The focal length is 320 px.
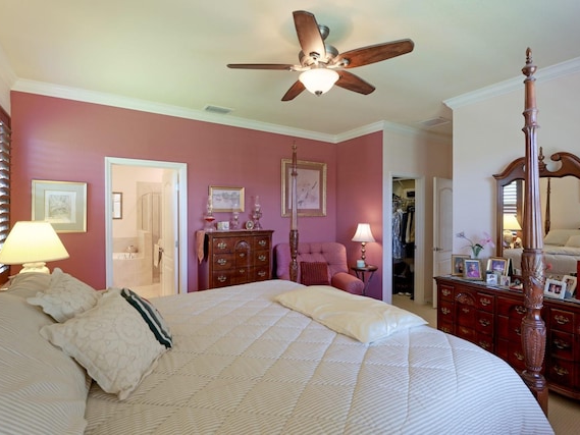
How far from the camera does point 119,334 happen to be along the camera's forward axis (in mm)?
1235

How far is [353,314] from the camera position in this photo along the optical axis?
66.4 inches

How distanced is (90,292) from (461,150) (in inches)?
138

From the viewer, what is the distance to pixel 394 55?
195cm

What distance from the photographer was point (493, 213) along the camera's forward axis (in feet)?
10.2

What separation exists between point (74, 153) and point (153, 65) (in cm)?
139

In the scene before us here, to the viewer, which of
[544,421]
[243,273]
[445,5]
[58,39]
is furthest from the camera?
[243,273]

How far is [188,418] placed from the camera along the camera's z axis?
96 centimetres

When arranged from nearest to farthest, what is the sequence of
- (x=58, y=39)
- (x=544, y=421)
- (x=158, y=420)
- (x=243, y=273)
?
(x=158, y=420), (x=544, y=421), (x=58, y=39), (x=243, y=273)

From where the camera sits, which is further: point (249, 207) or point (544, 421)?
point (249, 207)

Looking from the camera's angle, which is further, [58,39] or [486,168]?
[486,168]

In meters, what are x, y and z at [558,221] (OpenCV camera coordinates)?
(2.27, 0.04, 2.64)

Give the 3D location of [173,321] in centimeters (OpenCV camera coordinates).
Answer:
(-66, 60, 183)

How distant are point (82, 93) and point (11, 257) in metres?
1.95

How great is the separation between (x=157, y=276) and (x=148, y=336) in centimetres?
519

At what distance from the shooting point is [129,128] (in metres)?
3.61

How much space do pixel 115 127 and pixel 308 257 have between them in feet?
9.24

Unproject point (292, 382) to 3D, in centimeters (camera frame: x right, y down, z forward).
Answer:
(1, 60, 116)

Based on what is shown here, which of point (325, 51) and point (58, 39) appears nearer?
point (325, 51)

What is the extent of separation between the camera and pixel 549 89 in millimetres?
2712

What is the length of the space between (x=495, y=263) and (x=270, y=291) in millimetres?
2087

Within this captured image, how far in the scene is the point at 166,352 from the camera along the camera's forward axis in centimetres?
142

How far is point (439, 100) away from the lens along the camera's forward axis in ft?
11.2
